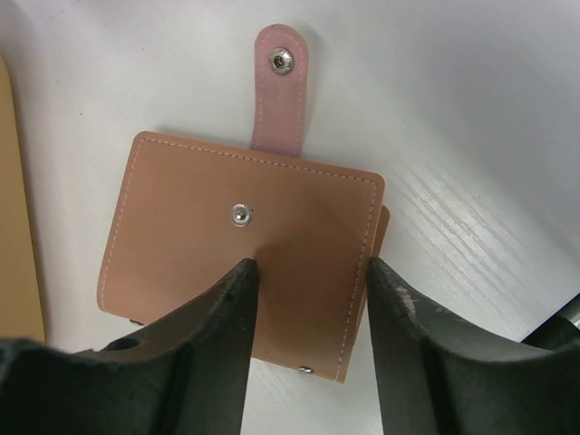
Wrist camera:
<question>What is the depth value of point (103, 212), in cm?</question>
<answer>about 18.1 centimeters</answer>
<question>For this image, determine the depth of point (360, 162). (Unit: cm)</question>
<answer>about 15.5 centimeters</answer>
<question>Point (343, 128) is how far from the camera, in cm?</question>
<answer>about 15.6 centimeters</answer>
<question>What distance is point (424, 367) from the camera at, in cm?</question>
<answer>about 6.9 centimeters</answer>
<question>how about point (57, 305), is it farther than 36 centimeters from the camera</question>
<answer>no</answer>
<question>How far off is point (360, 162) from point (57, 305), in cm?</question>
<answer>about 15.2 centimeters</answer>
